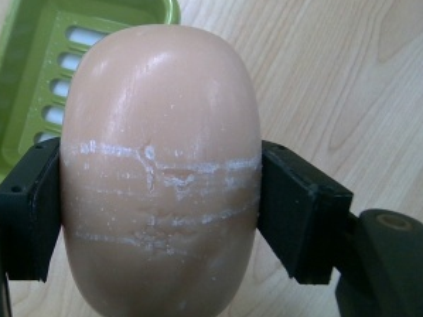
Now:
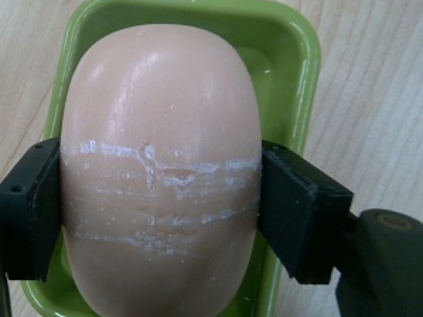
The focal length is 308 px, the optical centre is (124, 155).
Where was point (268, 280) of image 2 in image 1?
hidden
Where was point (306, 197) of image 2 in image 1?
on the gripper
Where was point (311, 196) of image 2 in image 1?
on the gripper
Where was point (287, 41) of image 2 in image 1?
[161, 6]
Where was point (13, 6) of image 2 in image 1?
out of view
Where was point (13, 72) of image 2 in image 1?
out of view
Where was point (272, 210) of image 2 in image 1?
on the gripper
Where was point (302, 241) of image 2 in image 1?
on the gripper
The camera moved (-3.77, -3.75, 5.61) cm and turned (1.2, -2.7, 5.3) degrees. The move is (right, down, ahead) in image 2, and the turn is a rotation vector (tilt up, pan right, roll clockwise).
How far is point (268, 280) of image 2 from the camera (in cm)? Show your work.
In image 1: hidden, so can't triangulate
Depth by eye ≈ 10.6 cm
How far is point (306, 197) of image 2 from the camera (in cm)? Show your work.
In image 1: it moves with the camera, so can't triangulate
Depth by eye ≈ 6.8 cm
